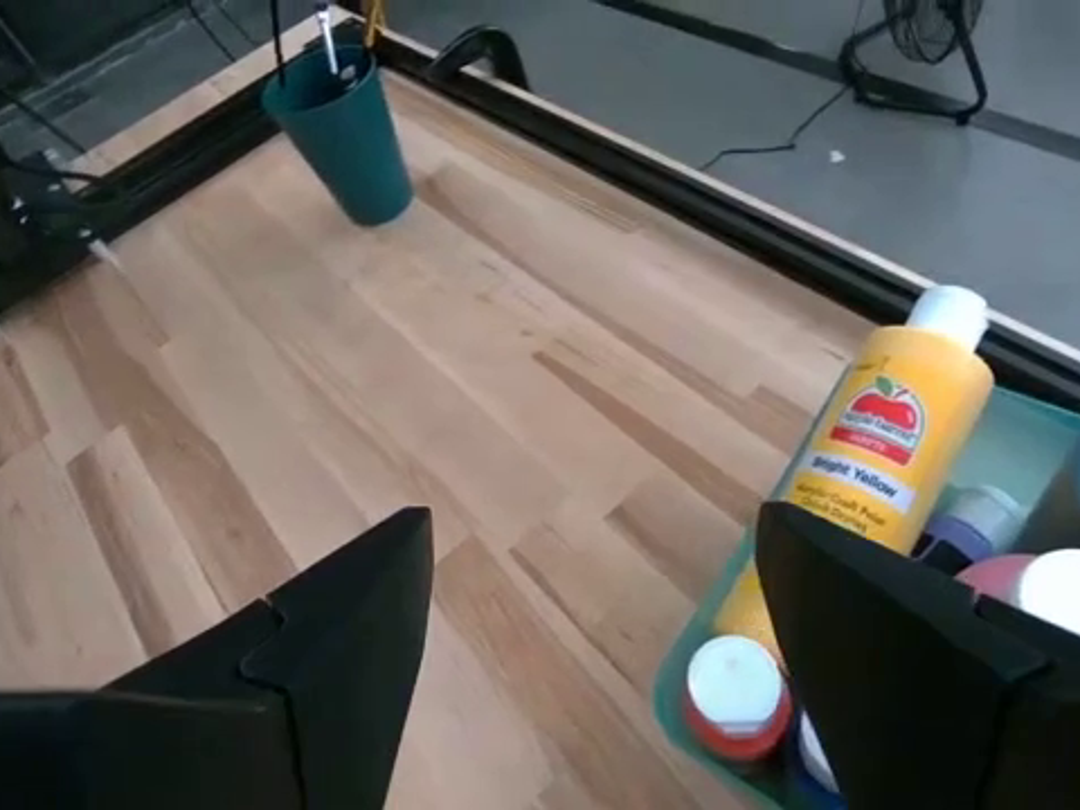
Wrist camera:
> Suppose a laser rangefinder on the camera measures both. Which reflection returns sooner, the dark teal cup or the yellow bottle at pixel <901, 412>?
The yellow bottle.
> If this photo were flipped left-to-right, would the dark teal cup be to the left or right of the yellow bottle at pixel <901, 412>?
Right.
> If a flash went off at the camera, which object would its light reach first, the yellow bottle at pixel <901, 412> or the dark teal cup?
The yellow bottle.
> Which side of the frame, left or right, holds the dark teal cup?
Left.
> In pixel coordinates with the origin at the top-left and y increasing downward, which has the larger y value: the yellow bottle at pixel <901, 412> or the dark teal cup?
The yellow bottle.
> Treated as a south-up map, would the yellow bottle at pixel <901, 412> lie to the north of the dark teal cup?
Yes.
